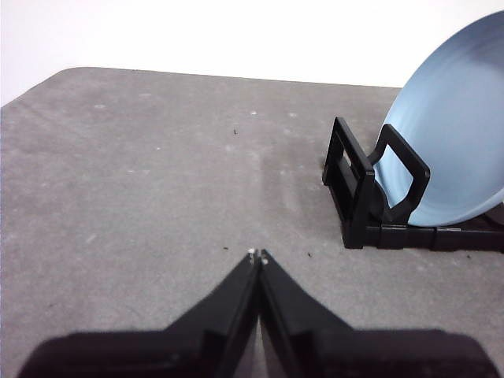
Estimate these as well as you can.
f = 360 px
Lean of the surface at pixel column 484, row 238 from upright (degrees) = 11
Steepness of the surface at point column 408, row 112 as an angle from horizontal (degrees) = 53
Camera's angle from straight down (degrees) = 57
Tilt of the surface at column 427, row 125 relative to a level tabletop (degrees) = 63
